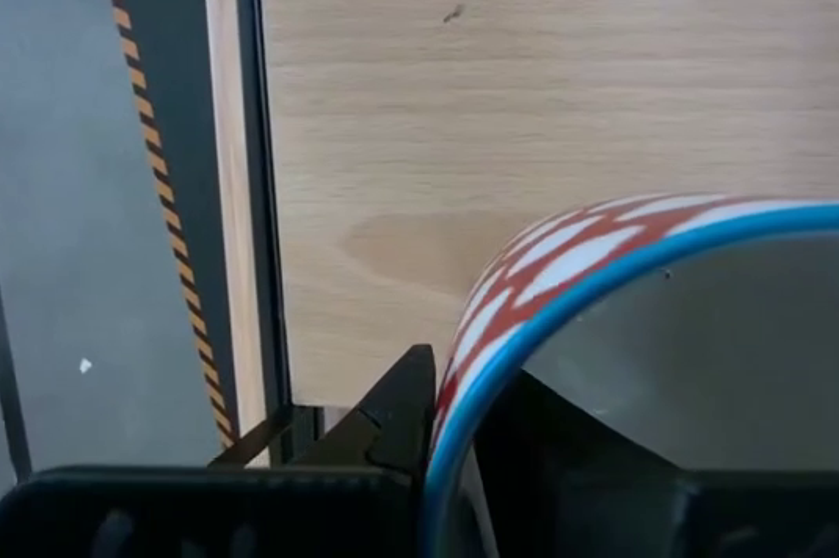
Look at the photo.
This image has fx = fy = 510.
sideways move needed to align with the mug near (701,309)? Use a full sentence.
The side offset from the fingertips to the mug near (701,309) works out to 76 millimeters to the right.
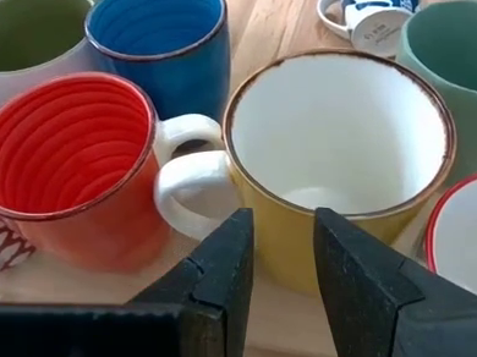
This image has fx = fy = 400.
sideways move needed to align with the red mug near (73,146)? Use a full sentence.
The side offset from the fingertips to the red mug near (73,146) works out to 112 millimeters to the left.
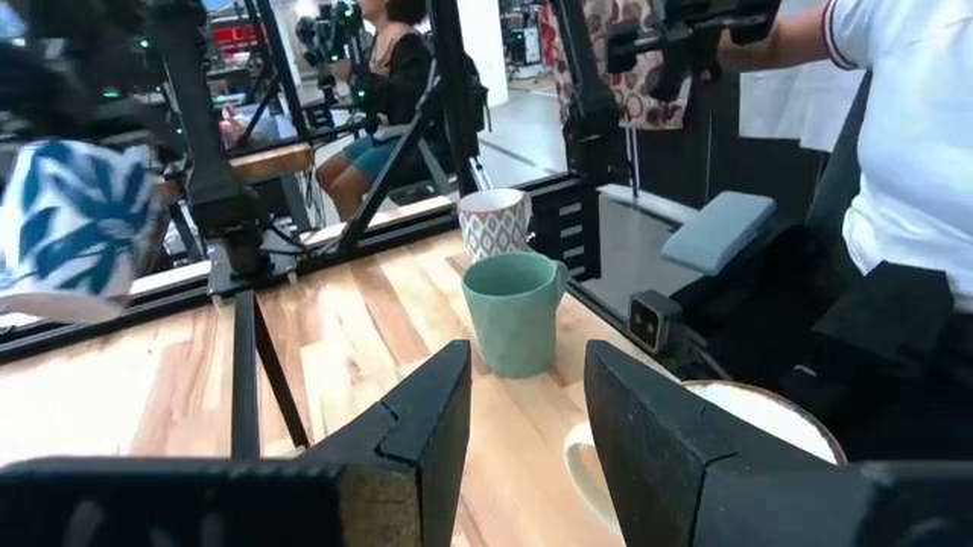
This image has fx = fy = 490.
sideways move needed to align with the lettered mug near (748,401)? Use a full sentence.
The side offset from the fingertips to the lettered mug near (748,401) works out to 126 millimeters to the right.
